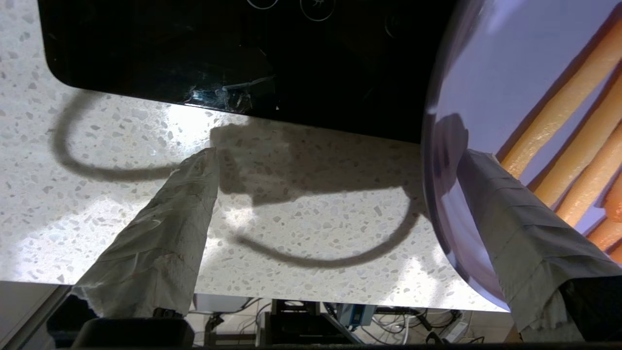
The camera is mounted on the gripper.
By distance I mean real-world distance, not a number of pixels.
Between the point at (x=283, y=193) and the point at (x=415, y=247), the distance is eight centimetres.
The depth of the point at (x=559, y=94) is thirteen centimetres.
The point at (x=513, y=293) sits nine centimetres from the camera.
